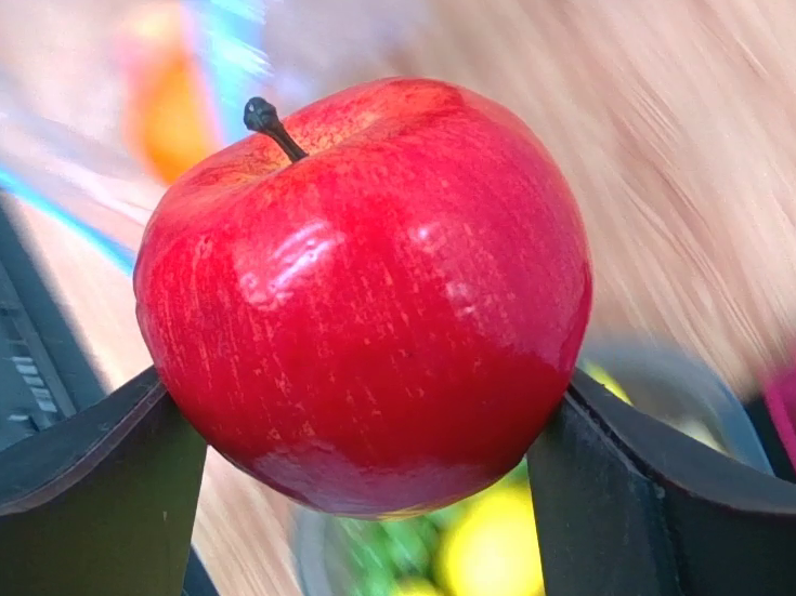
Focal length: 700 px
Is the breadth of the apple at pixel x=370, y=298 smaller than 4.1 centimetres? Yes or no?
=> no
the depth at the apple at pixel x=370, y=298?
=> about 9.3 centimetres
